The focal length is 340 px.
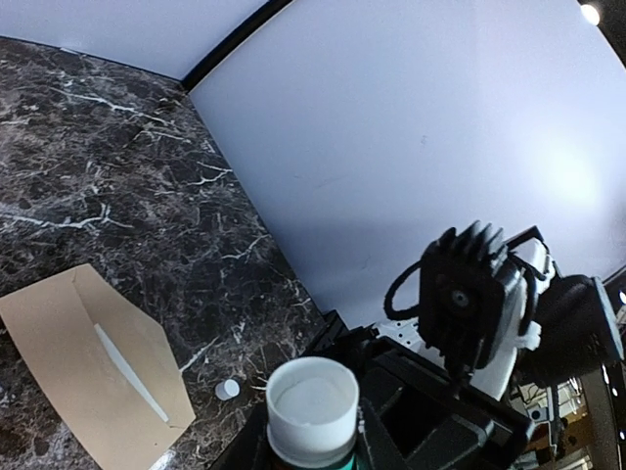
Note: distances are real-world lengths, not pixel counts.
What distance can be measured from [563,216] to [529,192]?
0.333 ft

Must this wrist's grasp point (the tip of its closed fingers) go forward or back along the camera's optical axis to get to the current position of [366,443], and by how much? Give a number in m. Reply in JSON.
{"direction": "back", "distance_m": 0.023}

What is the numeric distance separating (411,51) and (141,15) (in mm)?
586

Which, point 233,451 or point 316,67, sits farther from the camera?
point 316,67

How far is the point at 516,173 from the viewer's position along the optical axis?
61.2 centimetres

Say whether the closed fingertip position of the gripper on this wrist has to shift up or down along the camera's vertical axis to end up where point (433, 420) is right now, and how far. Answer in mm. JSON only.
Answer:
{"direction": "down", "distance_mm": 29}

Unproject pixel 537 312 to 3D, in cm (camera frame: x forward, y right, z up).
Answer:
(17.2, 14.6, -4.8)

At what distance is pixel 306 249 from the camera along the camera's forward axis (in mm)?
810

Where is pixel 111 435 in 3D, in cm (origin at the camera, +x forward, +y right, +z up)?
(24.7, -18.7, -19.1)

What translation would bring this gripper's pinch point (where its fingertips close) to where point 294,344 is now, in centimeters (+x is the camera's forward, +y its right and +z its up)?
(50.5, -2.1, -14.4)

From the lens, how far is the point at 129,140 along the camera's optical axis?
50.4 cm

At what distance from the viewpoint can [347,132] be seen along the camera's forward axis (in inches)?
28.76

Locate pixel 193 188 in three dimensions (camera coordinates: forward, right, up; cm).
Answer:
(59.6, -20.7, 8.8)

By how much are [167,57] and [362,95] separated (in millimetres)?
486

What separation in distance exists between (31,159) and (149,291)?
0.236 meters

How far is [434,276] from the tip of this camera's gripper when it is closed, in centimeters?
6.9

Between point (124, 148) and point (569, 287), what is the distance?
590mm

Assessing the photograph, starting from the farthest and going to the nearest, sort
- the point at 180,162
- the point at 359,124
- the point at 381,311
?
the point at 381,311, the point at 359,124, the point at 180,162

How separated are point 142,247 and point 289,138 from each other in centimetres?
47.4

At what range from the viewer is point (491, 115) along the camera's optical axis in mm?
611

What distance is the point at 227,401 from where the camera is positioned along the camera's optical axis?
1.305 feet

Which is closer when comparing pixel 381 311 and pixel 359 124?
pixel 359 124

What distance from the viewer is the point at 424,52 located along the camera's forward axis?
2.087ft

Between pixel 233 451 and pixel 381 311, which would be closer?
pixel 233 451

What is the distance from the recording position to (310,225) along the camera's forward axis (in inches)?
31.44

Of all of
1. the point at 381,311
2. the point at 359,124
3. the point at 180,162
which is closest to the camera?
the point at 180,162

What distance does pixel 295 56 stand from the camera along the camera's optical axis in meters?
0.742
